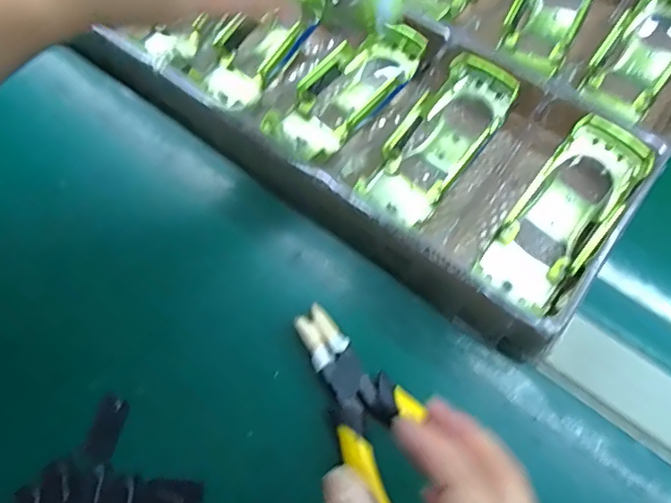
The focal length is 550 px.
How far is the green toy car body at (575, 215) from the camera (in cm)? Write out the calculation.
Edges: (627, 130), (504, 295)
Physical size ~ 13.1 cm
Apparent size = sqrt((627 - 504)**2 + (295 - 130)**2) = 206 px
Depth = focal length * physical size / apparent size = 550 * 13.1 / 206 = 35.0 cm
